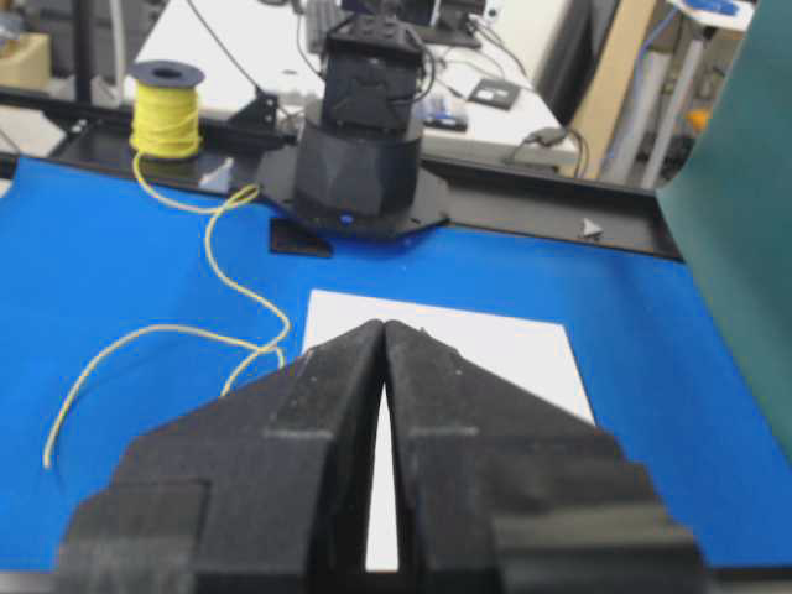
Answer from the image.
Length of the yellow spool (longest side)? About 4.3 inches, I think.
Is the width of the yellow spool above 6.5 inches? no
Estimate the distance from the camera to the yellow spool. Somewhere near 32.9 inches.
